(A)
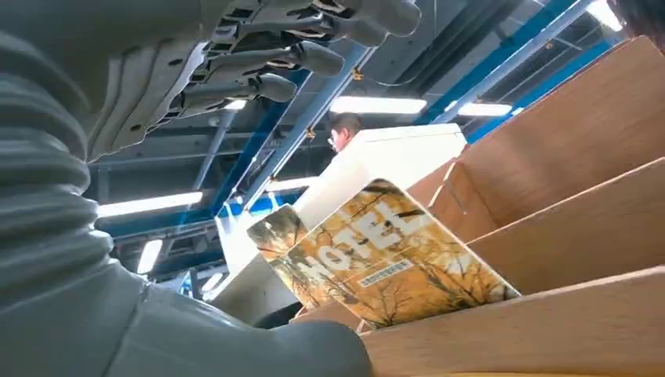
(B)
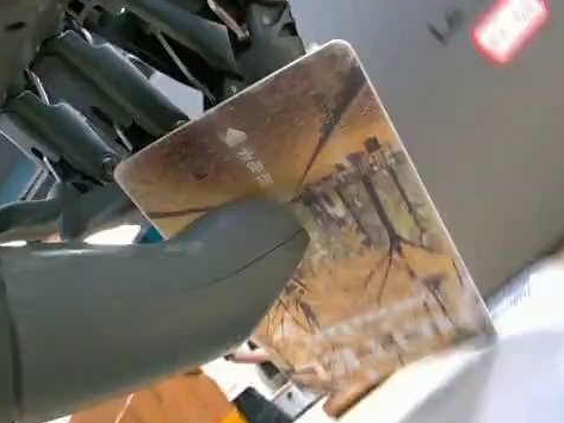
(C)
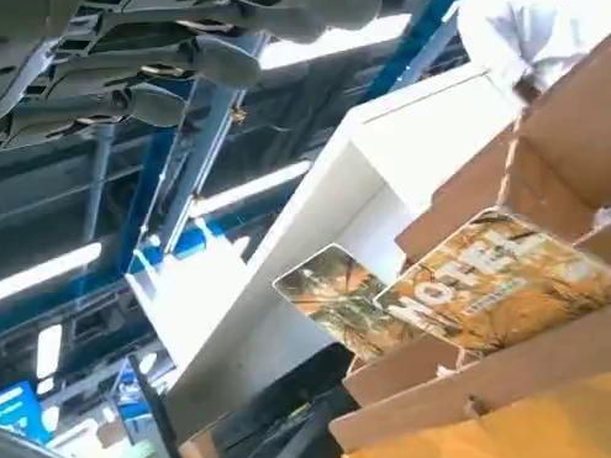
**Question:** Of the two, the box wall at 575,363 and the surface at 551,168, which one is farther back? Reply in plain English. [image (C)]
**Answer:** The surface at 551,168.

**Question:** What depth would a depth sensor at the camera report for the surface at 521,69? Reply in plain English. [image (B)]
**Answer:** Approximately 305mm.

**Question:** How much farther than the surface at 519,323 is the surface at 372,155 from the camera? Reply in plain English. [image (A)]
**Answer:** Depth difference is 327mm.

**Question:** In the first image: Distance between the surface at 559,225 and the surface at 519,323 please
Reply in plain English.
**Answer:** 29mm

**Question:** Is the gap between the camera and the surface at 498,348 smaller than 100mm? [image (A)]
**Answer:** yes

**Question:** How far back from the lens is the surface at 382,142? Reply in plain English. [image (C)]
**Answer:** It's roughly 445mm from the lens.

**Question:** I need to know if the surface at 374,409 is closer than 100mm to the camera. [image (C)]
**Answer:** no

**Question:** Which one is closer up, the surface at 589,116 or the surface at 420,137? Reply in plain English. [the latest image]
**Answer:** The surface at 589,116 sits closer.

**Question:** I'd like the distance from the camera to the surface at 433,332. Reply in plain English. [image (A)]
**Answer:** 89mm from the camera.

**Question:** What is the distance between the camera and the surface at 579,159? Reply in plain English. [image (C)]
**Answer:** It's roughly 241mm from the lens.

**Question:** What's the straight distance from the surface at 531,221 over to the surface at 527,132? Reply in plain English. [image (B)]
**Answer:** approx 53mm

